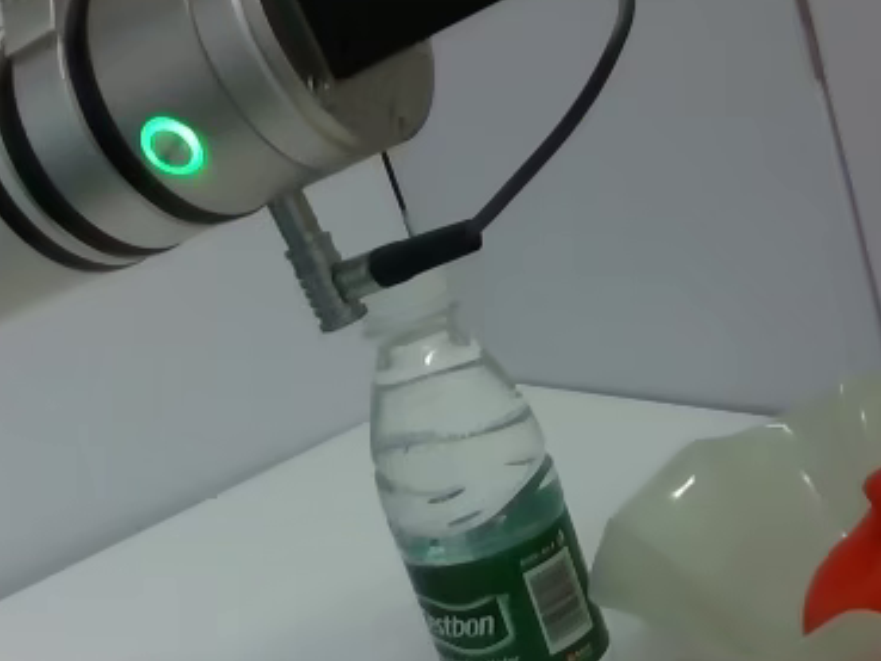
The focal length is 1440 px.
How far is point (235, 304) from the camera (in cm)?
93.1
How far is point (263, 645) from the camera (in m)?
0.678
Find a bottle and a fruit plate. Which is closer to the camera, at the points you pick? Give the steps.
Bottle: at (469, 483), depth: about 46.3 cm
Fruit plate: at (712, 554), depth: about 54.1 cm
Comparison: 46.3 < 54.1
Closer to the camera: bottle
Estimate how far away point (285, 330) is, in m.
0.948
